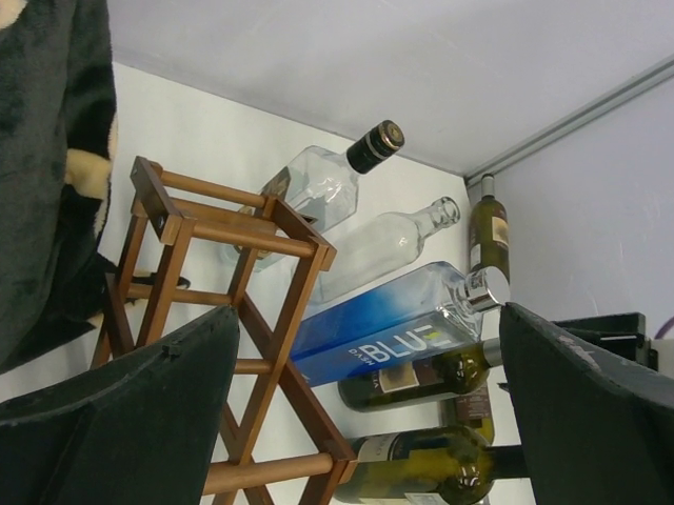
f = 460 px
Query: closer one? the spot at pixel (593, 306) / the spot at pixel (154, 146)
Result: spot at pixel (154, 146)
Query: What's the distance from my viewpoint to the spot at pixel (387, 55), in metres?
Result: 0.657
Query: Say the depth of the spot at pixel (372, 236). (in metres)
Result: 0.502
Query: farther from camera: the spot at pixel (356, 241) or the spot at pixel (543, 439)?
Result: spot at pixel (356, 241)
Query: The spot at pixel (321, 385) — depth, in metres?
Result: 0.537
